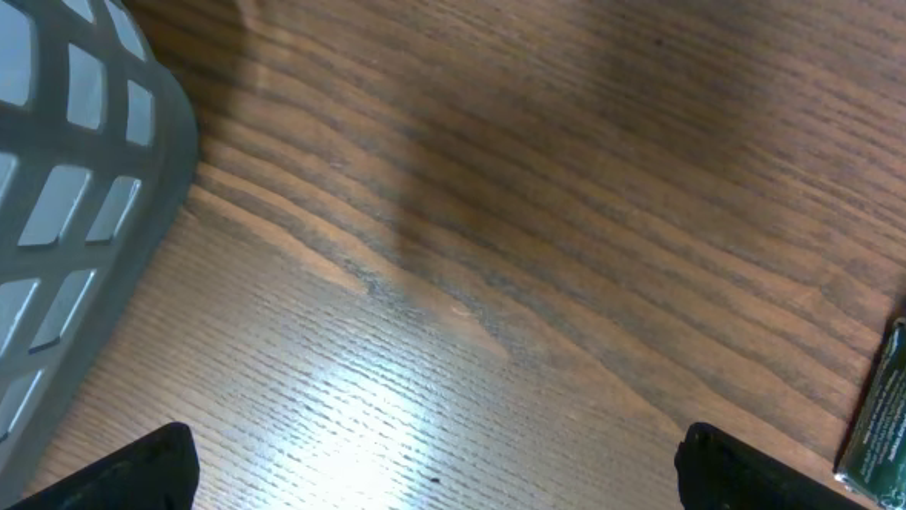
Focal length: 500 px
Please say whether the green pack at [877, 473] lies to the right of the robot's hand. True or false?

True.

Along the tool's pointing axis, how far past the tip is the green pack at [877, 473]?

Roughly 5.4 cm.

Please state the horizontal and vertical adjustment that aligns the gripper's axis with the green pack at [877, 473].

15.5 cm right / 6.4 cm down.

